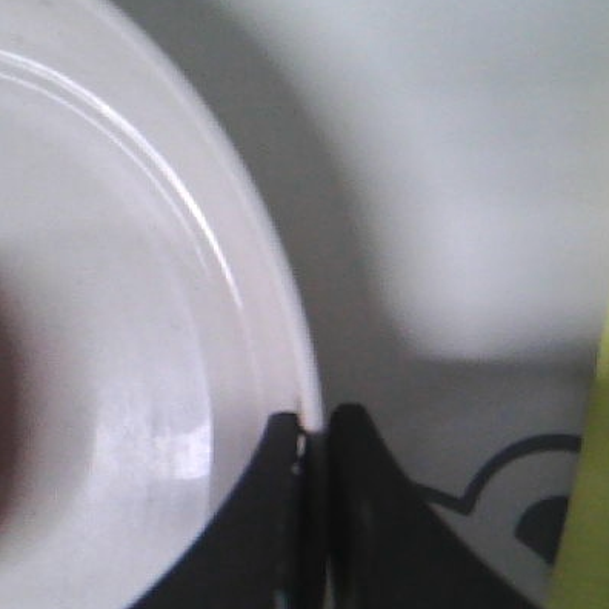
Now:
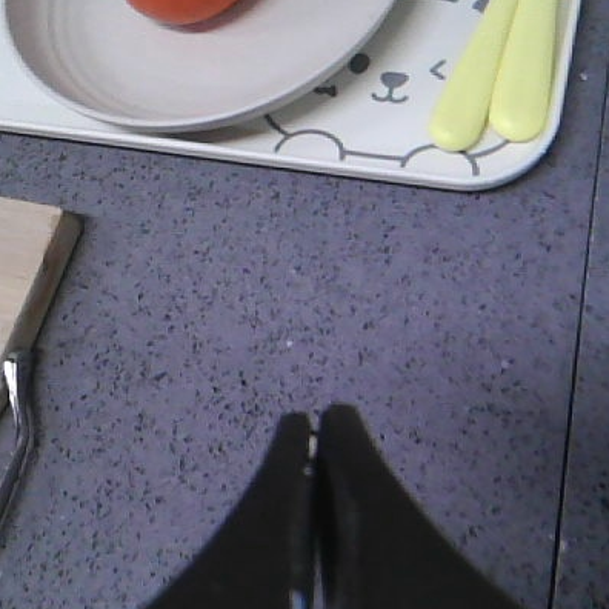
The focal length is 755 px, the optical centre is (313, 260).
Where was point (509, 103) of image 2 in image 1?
out of view
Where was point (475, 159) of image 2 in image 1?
out of view
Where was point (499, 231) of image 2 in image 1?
out of view
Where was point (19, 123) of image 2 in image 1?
out of view
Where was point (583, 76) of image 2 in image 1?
out of view
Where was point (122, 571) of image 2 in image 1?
out of view
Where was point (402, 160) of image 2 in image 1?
out of view
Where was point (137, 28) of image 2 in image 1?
out of view
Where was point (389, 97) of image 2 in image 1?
out of view
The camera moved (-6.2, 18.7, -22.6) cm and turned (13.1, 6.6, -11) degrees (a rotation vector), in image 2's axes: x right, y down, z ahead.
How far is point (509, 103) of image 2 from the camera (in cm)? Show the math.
Match in image 1: out of view, so can't triangulate
Depth ≈ 30.8 cm
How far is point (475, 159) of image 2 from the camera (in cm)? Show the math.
Match in image 1: out of view, so can't triangulate
Depth ≈ 30.8 cm
